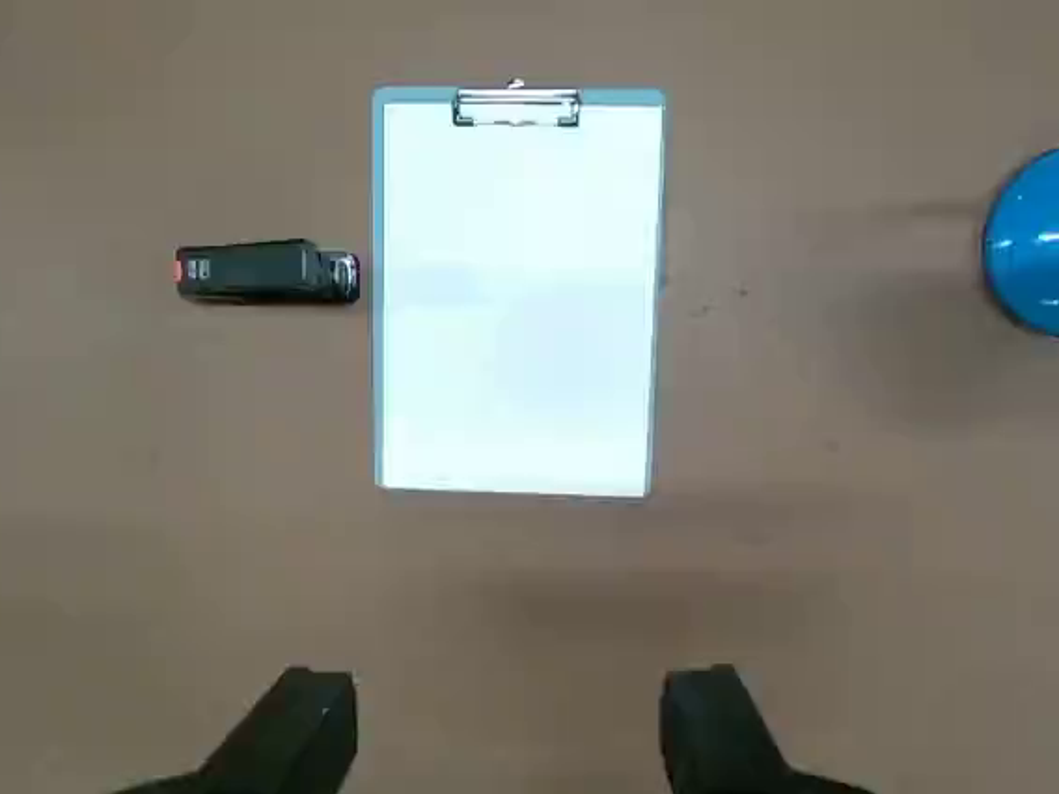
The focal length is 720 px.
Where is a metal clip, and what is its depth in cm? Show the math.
Position in the image: (519, 107)
Edge pixels: (453, 102), (580, 102)
Size in pixels = 580 - 453 = 127 px
Actual size: about 9.5 cm
Depth = focal length * actual size / size in pixels = 720 * 9.5 / 127 = 53.9 cm
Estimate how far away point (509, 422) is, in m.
0.57
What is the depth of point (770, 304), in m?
0.55
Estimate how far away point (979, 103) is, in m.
0.52
